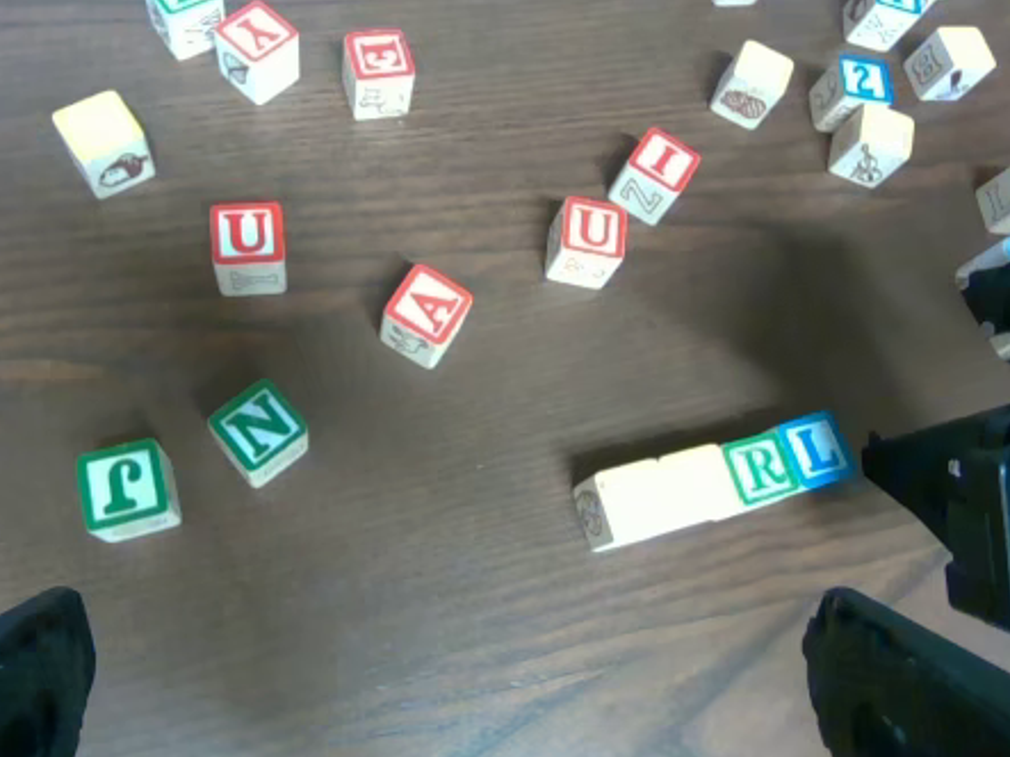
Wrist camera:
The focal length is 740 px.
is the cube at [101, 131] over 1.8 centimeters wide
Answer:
Yes
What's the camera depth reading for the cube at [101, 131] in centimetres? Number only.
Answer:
32.3
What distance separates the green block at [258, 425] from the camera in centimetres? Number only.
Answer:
28.9
